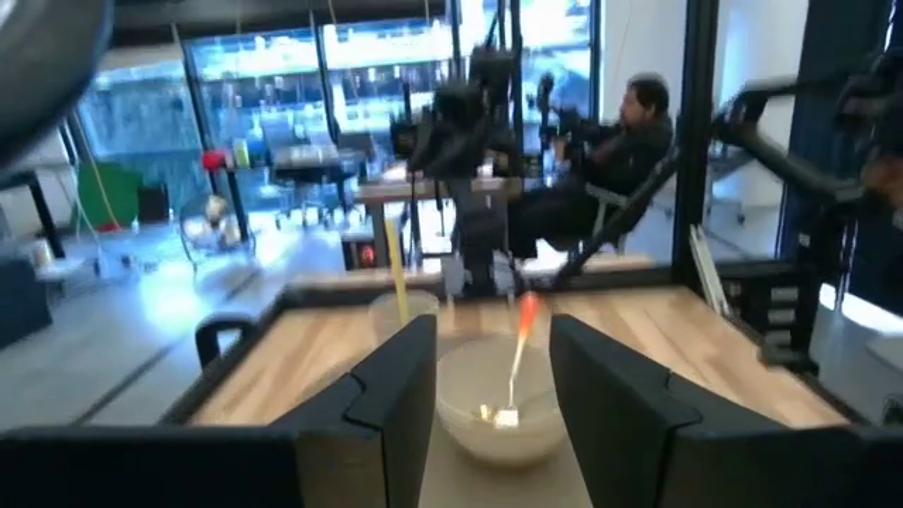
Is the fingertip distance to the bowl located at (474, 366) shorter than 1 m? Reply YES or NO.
YES.
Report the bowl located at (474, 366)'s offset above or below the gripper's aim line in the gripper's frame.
Down: 0.237 m.
